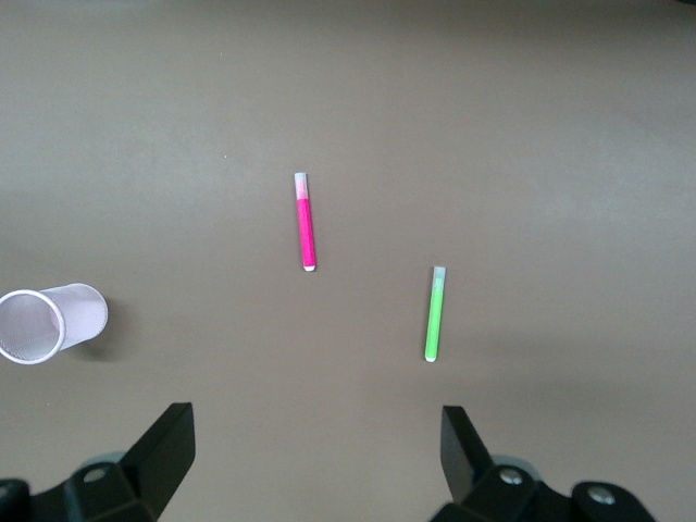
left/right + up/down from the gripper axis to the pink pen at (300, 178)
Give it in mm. Left: 52 millimeters, then up: 125 millimeters.
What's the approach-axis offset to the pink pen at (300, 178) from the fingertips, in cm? 41.9 centimeters.
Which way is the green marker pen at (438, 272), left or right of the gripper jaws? Right.
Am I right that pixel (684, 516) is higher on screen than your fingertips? No.
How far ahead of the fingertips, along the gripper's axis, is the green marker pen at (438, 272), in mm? 413 millimeters.
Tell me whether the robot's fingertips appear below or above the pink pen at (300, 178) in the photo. Below.
